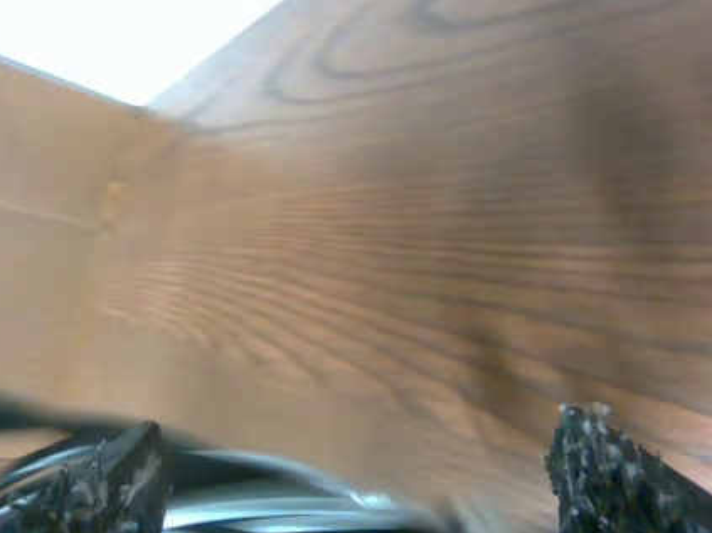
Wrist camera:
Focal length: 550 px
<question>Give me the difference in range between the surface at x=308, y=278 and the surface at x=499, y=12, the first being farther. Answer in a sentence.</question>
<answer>The distance from the camera to the surface at x=308, y=278 minus the distance to the surface at x=499, y=12 comes out to 0.092 m.</answer>
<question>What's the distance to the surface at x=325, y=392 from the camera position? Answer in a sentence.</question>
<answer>The scene depth at the surface at x=325, y=392 is 0.345 m.</answer>
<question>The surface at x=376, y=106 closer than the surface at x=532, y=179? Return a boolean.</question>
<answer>False</answer>
